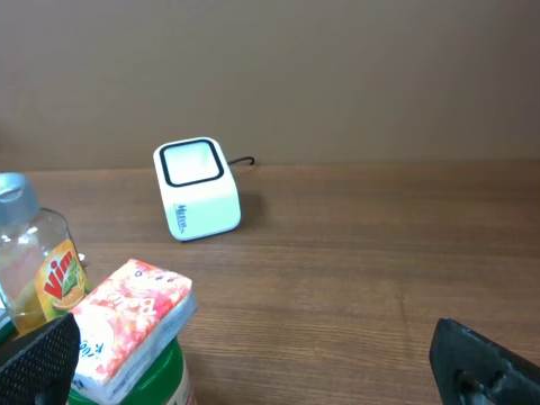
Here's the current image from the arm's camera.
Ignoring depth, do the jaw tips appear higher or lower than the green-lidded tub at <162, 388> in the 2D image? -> Higher
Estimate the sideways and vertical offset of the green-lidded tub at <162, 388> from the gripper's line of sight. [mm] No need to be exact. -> 49 left, 99 down
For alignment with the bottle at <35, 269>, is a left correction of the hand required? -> Yep
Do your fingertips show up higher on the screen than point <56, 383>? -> Yep
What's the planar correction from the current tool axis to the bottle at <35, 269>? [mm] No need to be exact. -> 147 left, 70 down
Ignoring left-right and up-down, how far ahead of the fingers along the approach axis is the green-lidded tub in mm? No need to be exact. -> 61
